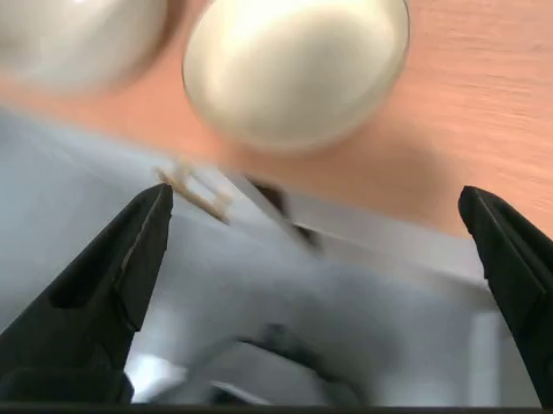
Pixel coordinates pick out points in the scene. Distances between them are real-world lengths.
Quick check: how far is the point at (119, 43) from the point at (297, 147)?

5.6 in.

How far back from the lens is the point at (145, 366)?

42.4 in.

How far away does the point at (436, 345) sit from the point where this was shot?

33.9 in.

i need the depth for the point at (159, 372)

41.8 in.

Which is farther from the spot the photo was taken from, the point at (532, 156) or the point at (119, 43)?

The point at (119, 43).

